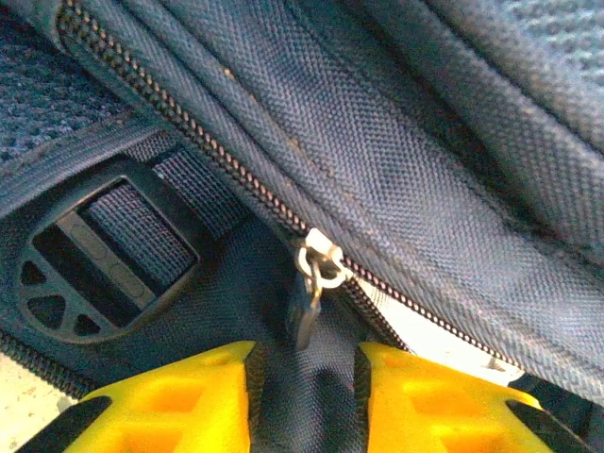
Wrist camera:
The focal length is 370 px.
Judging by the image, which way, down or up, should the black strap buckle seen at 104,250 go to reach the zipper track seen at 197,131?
Up

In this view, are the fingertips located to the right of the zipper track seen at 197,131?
Yes

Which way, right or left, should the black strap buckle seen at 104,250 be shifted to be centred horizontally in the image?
Right

